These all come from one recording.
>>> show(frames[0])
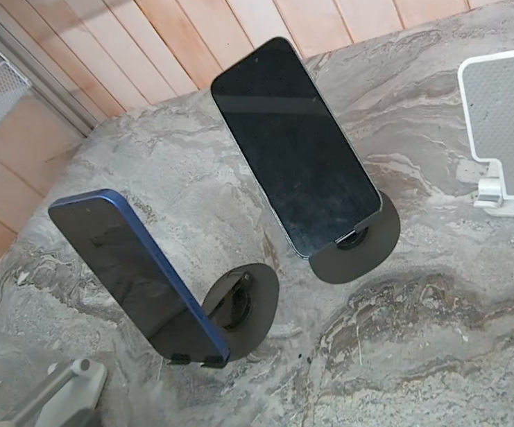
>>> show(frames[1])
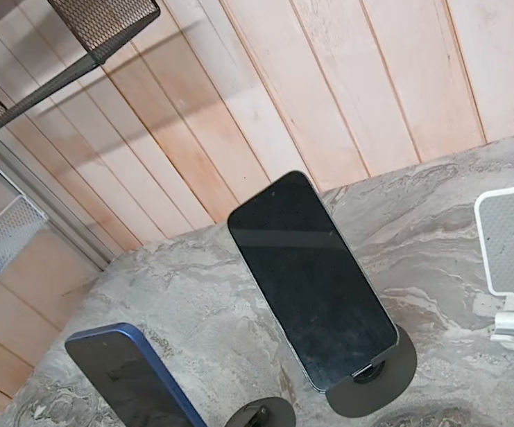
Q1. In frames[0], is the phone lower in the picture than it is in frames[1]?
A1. No

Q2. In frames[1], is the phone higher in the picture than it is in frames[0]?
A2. No

